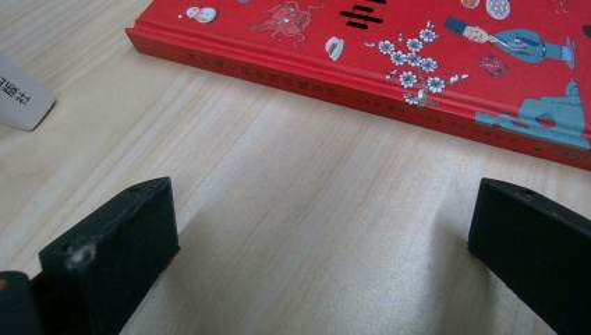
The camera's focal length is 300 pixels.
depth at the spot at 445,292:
0.089 meters
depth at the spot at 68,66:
0.130 meters
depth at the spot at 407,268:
0.092 meters
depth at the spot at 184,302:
0.088 meters
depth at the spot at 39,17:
0.145 meters
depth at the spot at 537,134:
0.104 meters
